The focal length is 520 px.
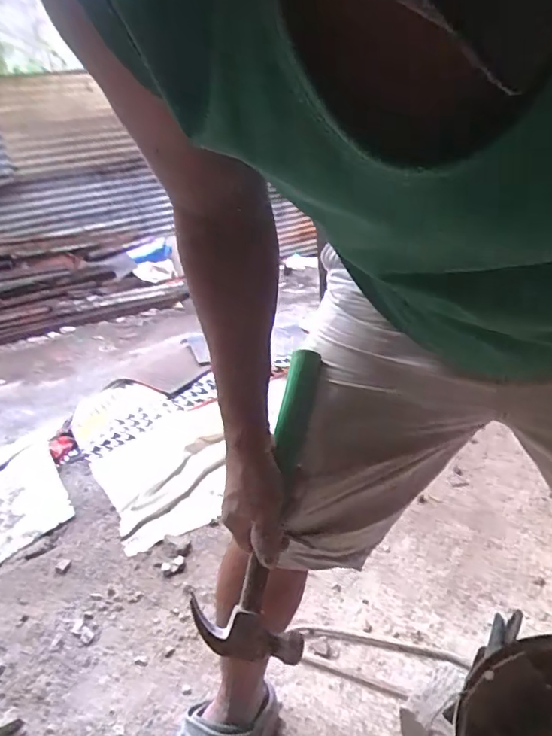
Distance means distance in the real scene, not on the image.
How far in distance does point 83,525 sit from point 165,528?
22.7 centimetres

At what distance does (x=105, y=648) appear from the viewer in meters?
0.991

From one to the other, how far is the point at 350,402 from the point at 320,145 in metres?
0.370

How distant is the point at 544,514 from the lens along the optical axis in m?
1.242

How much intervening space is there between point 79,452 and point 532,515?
129.6cm

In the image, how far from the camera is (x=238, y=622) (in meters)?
0.511

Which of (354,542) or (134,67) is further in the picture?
(354,542)

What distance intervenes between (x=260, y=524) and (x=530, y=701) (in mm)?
284

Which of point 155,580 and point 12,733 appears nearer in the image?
point 12,733

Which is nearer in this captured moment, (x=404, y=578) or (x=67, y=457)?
(x=404, y=578)

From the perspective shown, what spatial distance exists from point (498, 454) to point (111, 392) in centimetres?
128.1

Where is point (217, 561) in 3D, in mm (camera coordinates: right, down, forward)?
(-133, 440, 1191)

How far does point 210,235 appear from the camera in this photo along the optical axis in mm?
460

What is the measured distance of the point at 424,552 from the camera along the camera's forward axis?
1156 mm

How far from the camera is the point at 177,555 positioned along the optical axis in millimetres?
1198

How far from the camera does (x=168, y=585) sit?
3.653 ft

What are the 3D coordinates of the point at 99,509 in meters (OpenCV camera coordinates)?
(-0.462, 0.371, 1.369)

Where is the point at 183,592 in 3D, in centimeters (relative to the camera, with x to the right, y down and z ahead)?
(-19.3, 47.0, 109.4)

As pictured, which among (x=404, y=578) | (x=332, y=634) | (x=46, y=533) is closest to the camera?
(x=332, y=634)

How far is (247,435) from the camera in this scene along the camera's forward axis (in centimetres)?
50.6

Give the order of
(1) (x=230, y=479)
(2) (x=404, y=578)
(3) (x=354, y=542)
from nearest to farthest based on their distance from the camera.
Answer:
(1) (x=230, y=479), (3) (x=354, y=542), (2) (x=404, y=578)

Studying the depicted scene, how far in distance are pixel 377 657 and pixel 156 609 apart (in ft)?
1.463

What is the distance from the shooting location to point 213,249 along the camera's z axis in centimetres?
46.7
